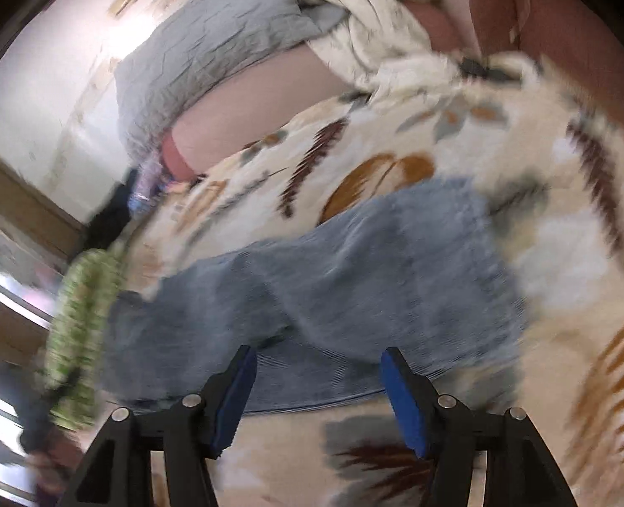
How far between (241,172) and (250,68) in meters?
0.247

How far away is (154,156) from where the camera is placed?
2.089 ft

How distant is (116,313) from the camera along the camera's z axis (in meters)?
0.334

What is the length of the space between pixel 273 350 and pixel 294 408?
57 millimetres

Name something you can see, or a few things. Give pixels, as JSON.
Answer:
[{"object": "leaf blanket", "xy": [563, 255]}, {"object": "grey pillow", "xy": [211, 53]}]

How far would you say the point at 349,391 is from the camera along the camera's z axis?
6.76 inches

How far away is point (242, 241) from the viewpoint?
358 mm

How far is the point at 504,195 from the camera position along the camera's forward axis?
191 mm

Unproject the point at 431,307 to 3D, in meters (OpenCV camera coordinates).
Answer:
(0.088, 0.038, 0.171)

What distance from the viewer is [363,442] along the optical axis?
0.144 metres

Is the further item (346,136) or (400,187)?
(346,136)

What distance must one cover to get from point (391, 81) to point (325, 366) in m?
0.423

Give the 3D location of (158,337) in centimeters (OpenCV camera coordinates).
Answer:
(-21.7, 11.2, 30.4)

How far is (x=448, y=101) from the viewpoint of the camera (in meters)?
0.300

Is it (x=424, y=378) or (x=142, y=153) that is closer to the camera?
(x=424, y=378)

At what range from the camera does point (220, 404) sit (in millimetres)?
70

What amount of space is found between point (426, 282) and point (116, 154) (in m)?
1.212

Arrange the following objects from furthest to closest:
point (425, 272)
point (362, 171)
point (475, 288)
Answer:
point (362, 171), point (425, 272), point (475, 288)
